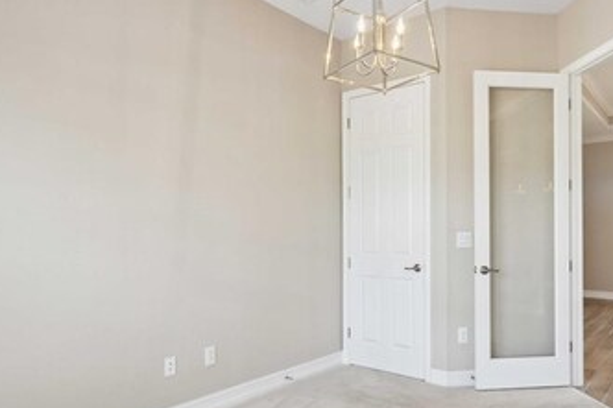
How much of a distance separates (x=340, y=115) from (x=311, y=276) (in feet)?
5.12

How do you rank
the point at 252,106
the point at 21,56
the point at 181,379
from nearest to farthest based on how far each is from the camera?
the point at 21,56 < the point at 181,379 < the point at 252,106

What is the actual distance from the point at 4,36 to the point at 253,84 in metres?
1.62

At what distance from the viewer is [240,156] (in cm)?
348

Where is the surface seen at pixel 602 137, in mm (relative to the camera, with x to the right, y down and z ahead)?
(5103, -1121, 7374)

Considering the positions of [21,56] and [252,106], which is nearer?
[21,56]

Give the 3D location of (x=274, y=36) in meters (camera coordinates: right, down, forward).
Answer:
(-0.24, -1.35, 3.79)

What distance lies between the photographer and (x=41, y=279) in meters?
2.45

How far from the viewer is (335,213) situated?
13.9 ft

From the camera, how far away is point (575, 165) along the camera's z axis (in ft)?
11.2

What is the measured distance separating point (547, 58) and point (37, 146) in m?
3.67

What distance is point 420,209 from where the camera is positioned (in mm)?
3736

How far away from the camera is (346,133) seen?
14.1ft

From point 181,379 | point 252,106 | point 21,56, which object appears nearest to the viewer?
point 21,56

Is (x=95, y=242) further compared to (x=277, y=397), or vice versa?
(x=277, y=397)

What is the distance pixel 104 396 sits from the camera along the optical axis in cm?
264

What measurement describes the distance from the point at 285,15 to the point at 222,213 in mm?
1785

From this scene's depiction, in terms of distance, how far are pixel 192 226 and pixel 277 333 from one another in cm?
116

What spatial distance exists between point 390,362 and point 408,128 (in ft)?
6.76

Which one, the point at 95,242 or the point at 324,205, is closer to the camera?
the point at 95,242

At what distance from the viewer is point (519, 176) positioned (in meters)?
3.56

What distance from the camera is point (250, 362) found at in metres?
3.42

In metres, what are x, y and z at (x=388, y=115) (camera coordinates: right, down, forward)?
(0.76, -0.78, 4.02)
